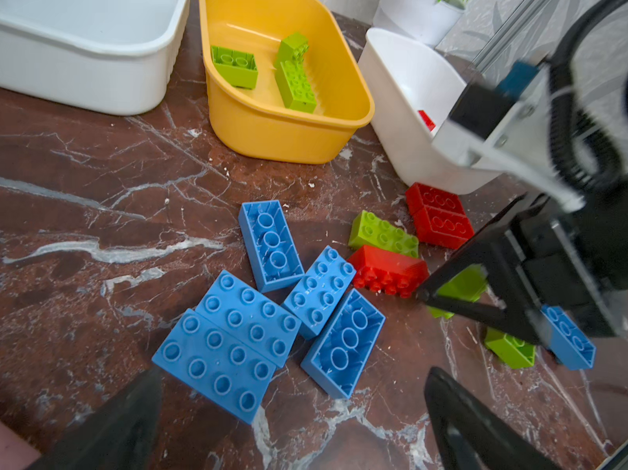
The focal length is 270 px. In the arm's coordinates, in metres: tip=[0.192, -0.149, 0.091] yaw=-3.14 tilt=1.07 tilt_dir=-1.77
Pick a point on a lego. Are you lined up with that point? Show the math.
Lego: pixel (313, 299)
Spot straight below the gripper: (248, 397)
Offset right in the image ≈ 0.043 m
Offset up in the image ≈ 0.058 m
Image right, in the arm's axes = (cos(yaw), sin(yaw)) = (cos(-3.14), sin(-3.14)) = (-1.000, -0.002)
Image up, in the arm's axes = (-sin(yaw), cos(yaw)) = (0.002, -1.000)
Move = offset right × image right + offset up × image up = 0.043 × (-1.000, -0.002) + 0.058 × (0.002, -1.000) = (-0.043, -0.058) m
New position = tip + move = (0.192, -0.149) + (-0.043, -0.058) = (0.149, -0.207) m
Distance to move = √((-0.043)² + (-0.058)²) = 0.072 m
Lined up (within 0.02 m)? 0.072 ≥ 0.02, so no
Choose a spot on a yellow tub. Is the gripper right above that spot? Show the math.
Yellow tub: pixel (266, 131)
Spot straight below the gripper: (248, 397)
Offset right in the image ≈ -0.005 m (measured parallel to the ground, though from here the point appears right of the landing spot)
Offset up in the image ≈ 0.185 m
Image right, in the arm's axes = (cos(yaw), sin(yaw)) = (cos(-3.14), sin(-3.14)) = (-1.000, -0.002)
Image up, in the arm's axes = (-sin(yaw), cos(yaw)) = (0.002, -1.000)
Move = offset right × image right + offset up × image up = -0.005 × (-1.000, -0.002) + 0.185 × (0.002, -1.000) = (0.005, -0.185) m
New position = tip + move = (0.192, -0.149) + (0.005, -0.185) = (0.197, -0.334) m
Distance to move = √(0.005² + (-0.185)²) = 0.185 m
Lined up (within 0.02 m)? 0.185 ≥ 0.02, so no
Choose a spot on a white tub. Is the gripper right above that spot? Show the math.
White tub: pixel (87, 54)
Spot straight below the gripper: (248, 397)
Offset right in the image ≈ -0.133 m
Offset up in the image ≈ 0.184 m
Image right, in the arm's axes = (cos(yaw), sin(yaw)) = (cos(-3.14), sin(-3.14)) = (-1.000, -0.002)
Image up, in the arm's axes = (-sin(yaw), cos(yaw)) = (0.002, -1.000)
Move = offset right × image right + offset up × image up = -0.133 × (-1.000, -0.002) + 0.184 × (0.002, -1.000) = (0.133, -0.184) m
New position = tip + move = (0.192, -0.149) + (0.133, -0.184) = (0.325, -0.333) m
Distance to move = √(0.133² + (-0.184)²) = 0.227 m
Lined up (within 0.02 m)? 0.227 ≥ 0.02, so no
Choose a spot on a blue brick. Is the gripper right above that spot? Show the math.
Blue brick: pixel (274, 255)
Spot straight below the gripper: (248, 397)
Offset right in the image ≈ 0.013 m
Offset up in the image ≈ 0.086 m
Image right, in the arm's axes = (cos(yaw), sin(yaw)) = (cos(-3.14), sin(-3.14)) = (-1.000, -0.002)
Image up, in the arm's axes = (-sin(yaw), cos(yaw)) = (0.002, -1.000)
Move = offset right × image right + offset up × image up = 0.013 × (-1.000, -0.002) + 0.086 × (0.002, -1.000) = (-0.013, -0.086) m
New position = tip + move = (0.192, -0.149) + (-0.013, -0.086) = (0.179, -0.235) m
Distance to move = √((-0.013)² + (-0.086)²) = 0.087 m
Lined up (within 0.02 m)? 0.087 ≥ 0.02, so no
